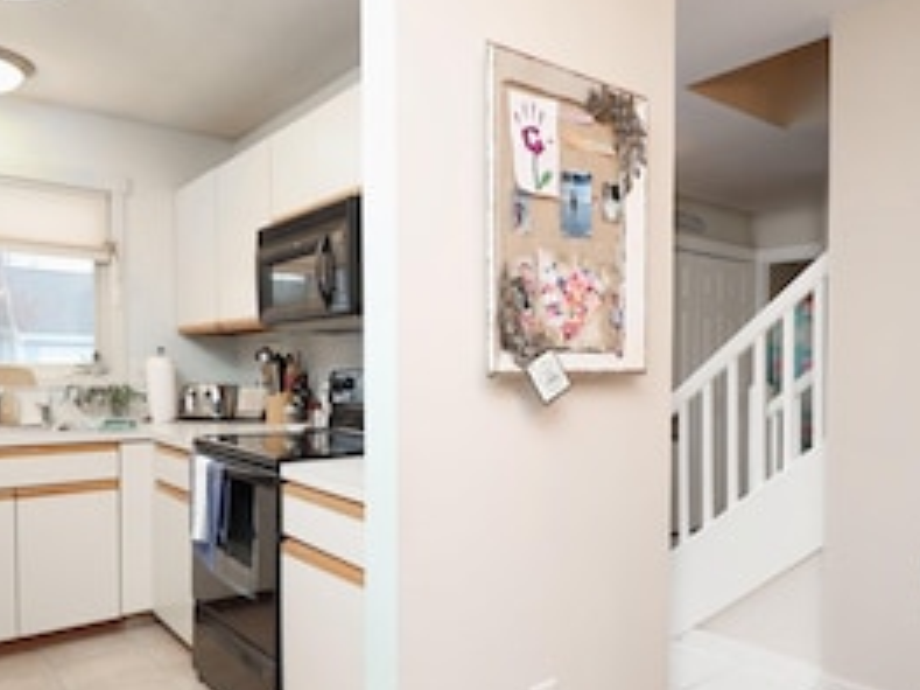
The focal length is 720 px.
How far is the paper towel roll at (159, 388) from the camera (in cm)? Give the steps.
Endpoints: (159, 350), (163, 424)
Real span ≈ 36.4 cm
Span in the image = sqrt((163 - 159)^2 + (424 - 350)^2) = 74 px
Depth = focal length * real span / span in the image = 720 * 36.4 / 74 = 354.2 cm
